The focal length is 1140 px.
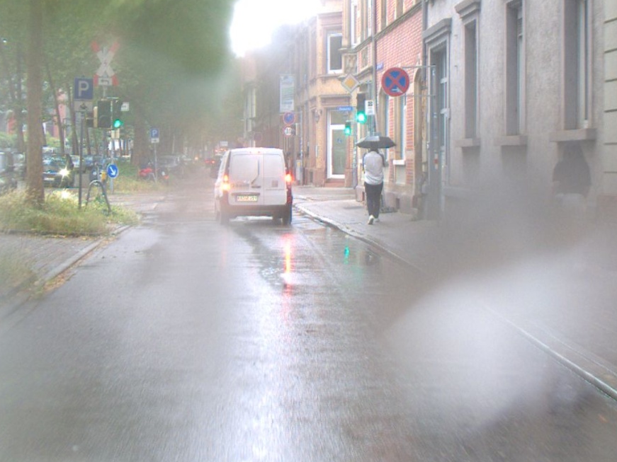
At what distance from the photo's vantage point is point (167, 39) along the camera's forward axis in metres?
57.5

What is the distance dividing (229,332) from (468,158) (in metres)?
12.5

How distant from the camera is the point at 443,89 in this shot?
82.9ft

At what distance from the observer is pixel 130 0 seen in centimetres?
5460

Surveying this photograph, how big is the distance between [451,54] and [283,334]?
14.1m

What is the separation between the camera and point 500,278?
14196 millimetres

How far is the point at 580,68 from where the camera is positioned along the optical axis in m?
15.6

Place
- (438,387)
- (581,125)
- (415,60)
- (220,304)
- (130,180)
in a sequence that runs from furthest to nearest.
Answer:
(130,180) > (415,60) > (581,125) > (220,304) > (438,387)

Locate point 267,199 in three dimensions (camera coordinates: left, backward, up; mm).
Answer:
(977, -27115, 727)

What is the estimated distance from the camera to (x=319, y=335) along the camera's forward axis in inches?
397

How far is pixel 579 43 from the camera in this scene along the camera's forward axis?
51.3ft

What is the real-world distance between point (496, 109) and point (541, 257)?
20.2ft

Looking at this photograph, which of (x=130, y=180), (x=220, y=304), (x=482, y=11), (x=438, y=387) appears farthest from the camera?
(x=130, y=180)

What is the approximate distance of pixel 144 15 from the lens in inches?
2198

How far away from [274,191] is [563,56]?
1212cm

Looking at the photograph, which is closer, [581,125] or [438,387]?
[438,387]

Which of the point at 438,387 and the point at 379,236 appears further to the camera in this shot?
the point at 379,236

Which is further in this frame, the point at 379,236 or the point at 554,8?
the point at 379,236

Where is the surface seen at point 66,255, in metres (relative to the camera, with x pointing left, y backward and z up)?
(3.62, -17.05, -0.35)

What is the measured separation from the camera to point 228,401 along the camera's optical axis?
7.26m

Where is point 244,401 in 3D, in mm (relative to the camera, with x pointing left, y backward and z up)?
(405, -7294, -1024)

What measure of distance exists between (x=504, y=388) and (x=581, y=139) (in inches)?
258

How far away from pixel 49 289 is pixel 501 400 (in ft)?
20.9
